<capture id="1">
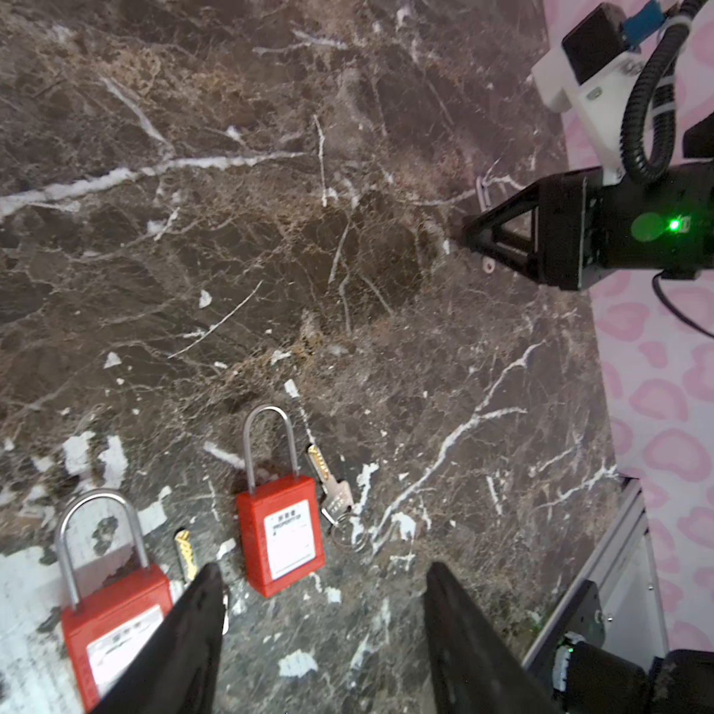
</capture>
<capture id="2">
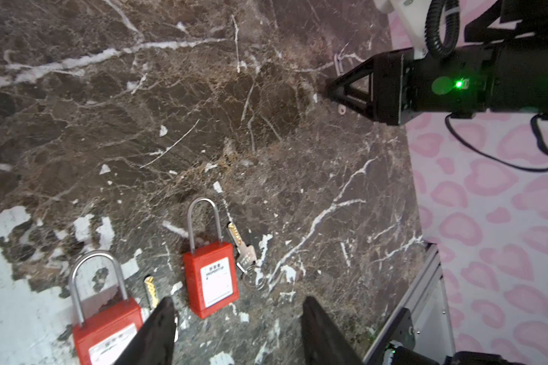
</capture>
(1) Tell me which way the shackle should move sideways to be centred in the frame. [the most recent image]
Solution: Right.
